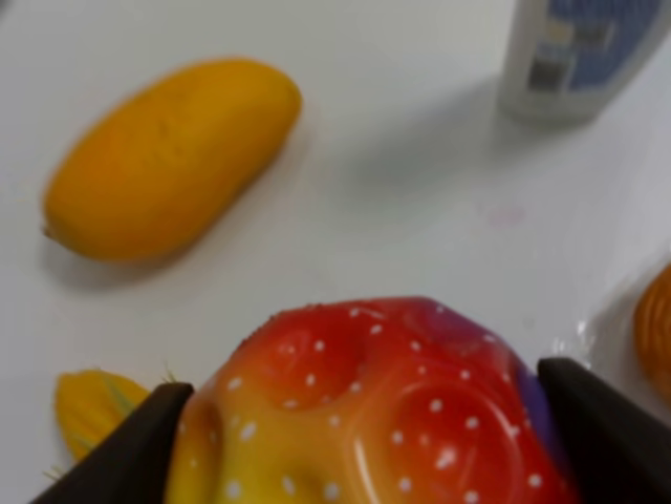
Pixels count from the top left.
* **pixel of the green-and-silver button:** not in frame
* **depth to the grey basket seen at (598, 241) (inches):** not in view
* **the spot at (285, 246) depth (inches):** 11.2
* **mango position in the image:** (168, 158)
